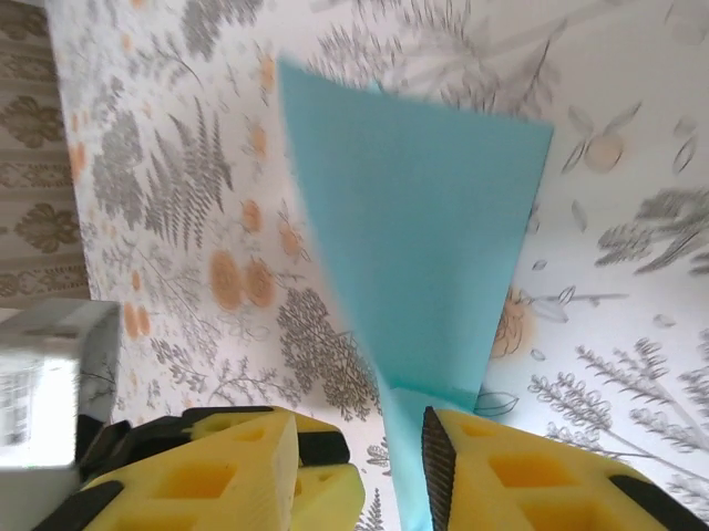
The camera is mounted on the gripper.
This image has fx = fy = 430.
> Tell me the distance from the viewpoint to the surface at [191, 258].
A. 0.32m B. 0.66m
A.
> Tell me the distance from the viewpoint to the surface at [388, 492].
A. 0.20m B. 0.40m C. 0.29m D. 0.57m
A.
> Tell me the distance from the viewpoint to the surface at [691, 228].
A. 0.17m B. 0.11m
B.
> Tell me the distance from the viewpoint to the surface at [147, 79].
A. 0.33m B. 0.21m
A.
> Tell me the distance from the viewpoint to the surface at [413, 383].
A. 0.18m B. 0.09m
A.
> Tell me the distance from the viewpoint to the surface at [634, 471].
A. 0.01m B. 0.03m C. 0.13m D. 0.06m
D.
